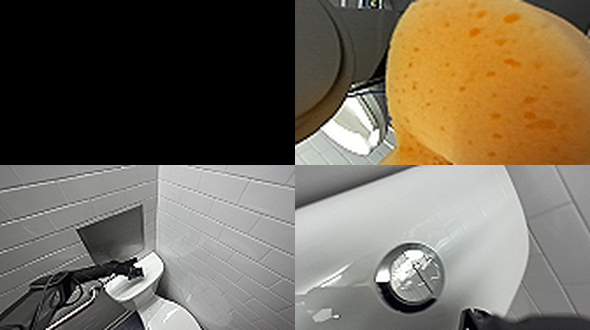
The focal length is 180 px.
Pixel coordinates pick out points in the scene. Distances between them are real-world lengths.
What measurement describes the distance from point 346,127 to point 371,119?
22.0 cm

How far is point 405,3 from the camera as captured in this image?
0.569 meters

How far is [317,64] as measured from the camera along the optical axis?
0.435ft

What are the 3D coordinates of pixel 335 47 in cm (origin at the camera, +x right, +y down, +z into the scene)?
(-7.7, -2.5, 13.1)

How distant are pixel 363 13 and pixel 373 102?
483 millimetres

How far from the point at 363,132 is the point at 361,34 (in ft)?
2.019

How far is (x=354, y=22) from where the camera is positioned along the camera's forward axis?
0.623 feet

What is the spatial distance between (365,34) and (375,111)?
48.9 cm

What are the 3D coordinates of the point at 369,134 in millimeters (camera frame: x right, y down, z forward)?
(-273, 194, 683)

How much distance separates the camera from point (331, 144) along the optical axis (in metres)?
1.111

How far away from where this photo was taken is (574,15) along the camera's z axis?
351 millimetres

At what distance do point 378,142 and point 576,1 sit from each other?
0.705 metres

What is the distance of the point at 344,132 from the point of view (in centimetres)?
78.7

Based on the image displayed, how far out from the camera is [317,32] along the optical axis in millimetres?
130

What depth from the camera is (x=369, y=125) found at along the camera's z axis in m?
0.650

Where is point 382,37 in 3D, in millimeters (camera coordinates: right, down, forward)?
(-68, -51, 207)

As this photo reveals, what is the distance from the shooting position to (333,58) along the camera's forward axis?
0.129 m
